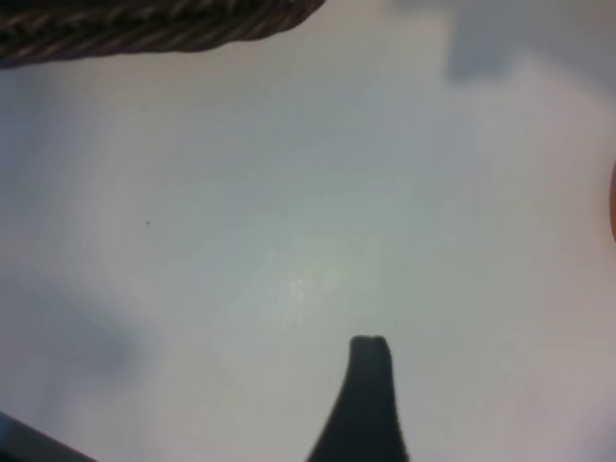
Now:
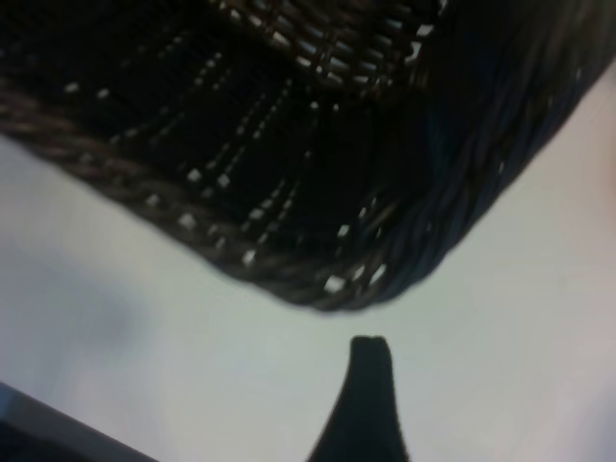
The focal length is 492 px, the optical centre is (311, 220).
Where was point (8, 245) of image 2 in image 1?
[10, 275]
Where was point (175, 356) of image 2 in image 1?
[174, 386]
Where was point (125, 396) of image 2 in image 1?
[124, 425]
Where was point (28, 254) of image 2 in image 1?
[30, 284]
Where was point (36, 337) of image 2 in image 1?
[36, 366]
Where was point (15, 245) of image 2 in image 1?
[18, 275]
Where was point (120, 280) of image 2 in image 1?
[121, 310]
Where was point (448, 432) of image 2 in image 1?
out of view
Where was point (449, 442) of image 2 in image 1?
out of view
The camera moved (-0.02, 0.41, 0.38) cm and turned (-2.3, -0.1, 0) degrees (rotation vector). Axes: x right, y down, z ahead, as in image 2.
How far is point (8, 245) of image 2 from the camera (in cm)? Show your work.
Match in image 1: (10, 275)
Lens distortion: small
With the camera's turn undone = (10, 275) rotated by (2.3, 0.1, 0) degrees = (12, 255)
Disparity in y = 255 − 245 = 10 px
Pixels from centre = 255 − 220 = 35 px
Depth = (focal length × move down − pixels from centre × move ahead) ÷ disparity = (492 × 0.41 − 35 × 0.38) ÷ 10 = (201.72 − 13.3) ÷ 10 = 188.42 ÷ 10 = 18.8 cm
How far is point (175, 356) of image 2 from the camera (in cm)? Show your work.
Match in image 1: (174, 386)
Lens distortion: small
With the camera's turn undone = (174, 386) rotated by (2.3, 0.1, 0) degrees = (177, 364)
Disparity in y = 364 − 356 = 8 px, too small to triangulate
Estimated depth ≈ 19.3 cm
